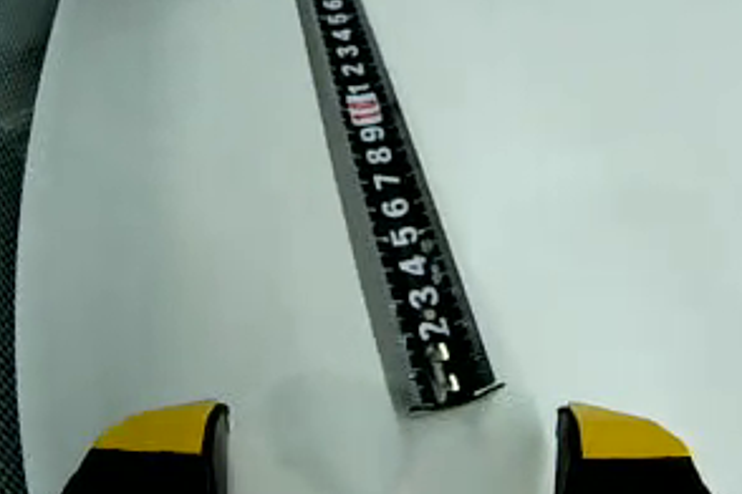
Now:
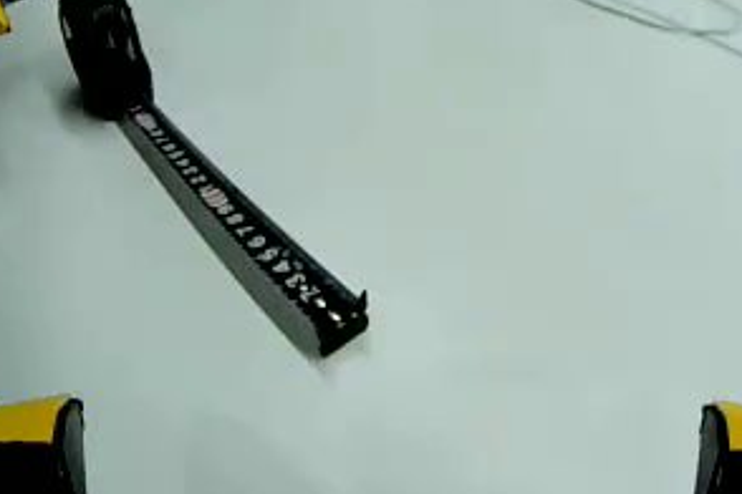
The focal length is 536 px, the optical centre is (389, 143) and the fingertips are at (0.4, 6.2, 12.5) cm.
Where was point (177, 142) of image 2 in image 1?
out of view
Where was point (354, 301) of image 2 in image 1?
[485, 369]
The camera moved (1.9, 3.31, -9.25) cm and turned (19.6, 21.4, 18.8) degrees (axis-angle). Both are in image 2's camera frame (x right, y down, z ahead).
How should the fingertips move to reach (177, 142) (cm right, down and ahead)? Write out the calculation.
In image 1: out of view, so can't triangulate
Depth by eye: about 29.0 cm
Right of the camera: about -12.1 cm
Down from the camera: about -0.1 cm
From the fingertips = (right, down, depth) - fingertips = (-12.1, -0.1, 29.0) - (0.4, 6.2, 12.5) = (-12.5, -6.3, 16.5) cm
Between the fingers? no
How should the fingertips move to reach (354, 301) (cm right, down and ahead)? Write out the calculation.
In image 1: (485, 369)
Lens distortion: noticeable, but triangulation still works here
Corrected for the turn = (485, 369) rotated by (-19.6, -21.4, -18.8) degrees = (400, 599)
Shift in y = 599 - 301 = 298 px
Pixels from centre = 599 - 143 = 456 px
Depth = (focal length * move down - pixels from centre * move ahead) / shift = (536 * 3.31 - 456 * (-9.25)) / 298 = (1774.16 - (-4218)) / 298 = 5992.16 / 298 = 20.1 cm
Right of the camera: about -1.3 cm
Down from the camera: about 6.1 cm
From the fingertips = (right, down, depth) - fingertips = (-1.3, 6.1, 20.1) - (0.4, 6.2, 12.5) = (-1.7, -0.1, 7.6) cm
Between the fingers? no
